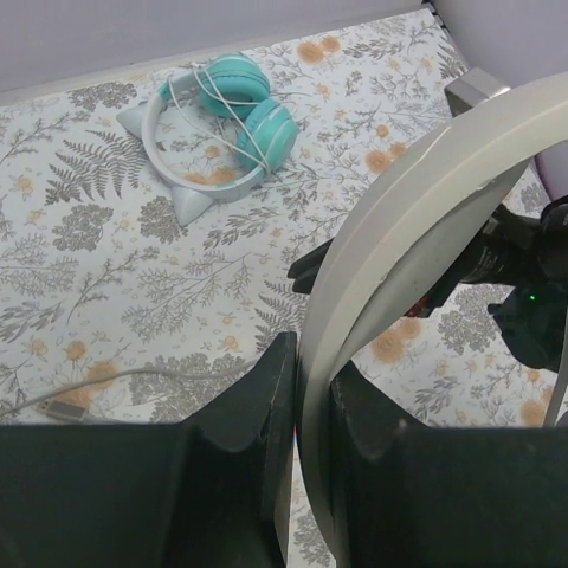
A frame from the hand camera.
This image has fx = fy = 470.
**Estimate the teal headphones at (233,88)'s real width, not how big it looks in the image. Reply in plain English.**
For the teal headphones at (233,88), the width is 16.5 cm.

